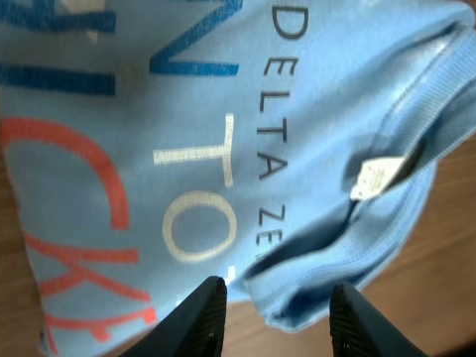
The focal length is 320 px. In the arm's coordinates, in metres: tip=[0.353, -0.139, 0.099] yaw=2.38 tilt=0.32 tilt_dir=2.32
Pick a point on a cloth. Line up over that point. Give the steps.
Cloth: pixel (198, 113)
Spot straight below the gripper: (237, 198)
Offset right in the image ≈ -0.013 m
Offset up in the image ≈ 0.039 m
Image right, in the arm's axes = (cos(yaw), sin(yaw)) = (cos(2.38), sin(2.38)) = (-0.724, 0.690)
Image up, in the arm's axes = (-sin(yaw), cos(yaw)) = (-0.690, -0.724)
Move = offset right × image right + offset up × image up = -0.013 × (-0.724, 0.690) + 0.039 × (-0.690, -0.724) = (-0.017, -0.037) m
Target = tip + move = (0.353, -0.139) + (-0.017, -0.037) = (0.336, -0.176) m
Distance to move = √((-0.017)² + (-0.037)²) = 0.041 m
Lined up before moving (within 0.02 m)? 0.041 ≥ 0.02, so no
